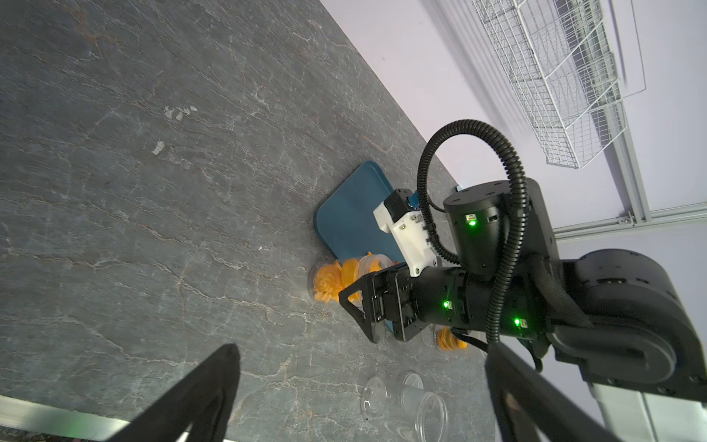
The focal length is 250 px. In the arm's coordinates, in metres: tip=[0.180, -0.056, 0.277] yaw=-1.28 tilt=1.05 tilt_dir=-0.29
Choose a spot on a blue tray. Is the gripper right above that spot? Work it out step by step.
Blue tray: at (350, 232)
Going straight down, the gripper lands at: (193, 327)
Error right in the image ≈ 0.219 m
Error up in the image ≈ 0.142 m
Image right, in the arm's axes = (cos(yaw), sin(yaw)) = (cos(-1.28), sin(-1.28)) = (0.287, -0.958)
Image up, in the arm's axes = (-sin(yaw), cos(yaw)) = (0.958, 0.287)
Move = error right × image right + error up × image up = 0.219 × (0.287, -0.958) + 0.142 × (0.958, 0.287) = (0.199, -0.169) m
Goal = tip + move = (0.180, -0.056) + (0.199, -0.169) = (0.379, -0.225) m
Length of the move = √(0.199² + (-0.169)²) = 0.261 m
Lined up (within 0.02 m)? 0.261 ≥ 0.02, so no
